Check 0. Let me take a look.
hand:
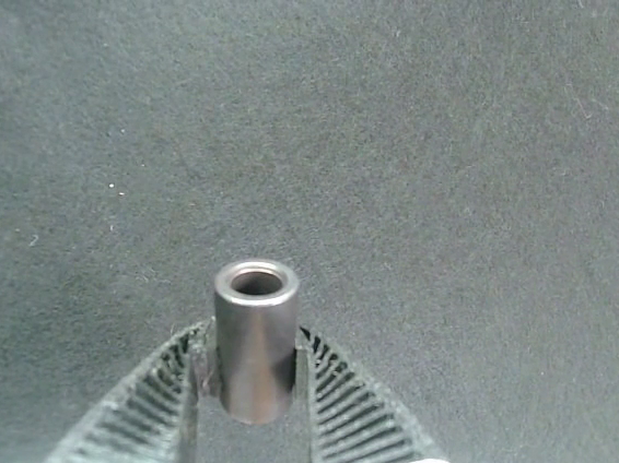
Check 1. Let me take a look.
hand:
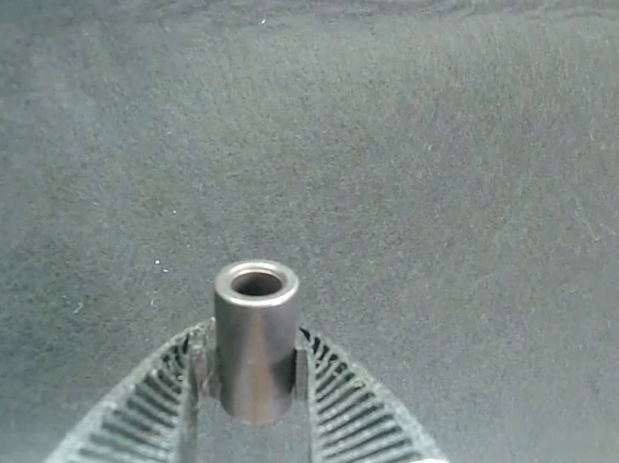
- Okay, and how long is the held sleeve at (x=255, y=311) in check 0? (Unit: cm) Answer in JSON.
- {"value_cm": 4.1}
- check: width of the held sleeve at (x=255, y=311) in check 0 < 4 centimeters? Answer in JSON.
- {"value": true}
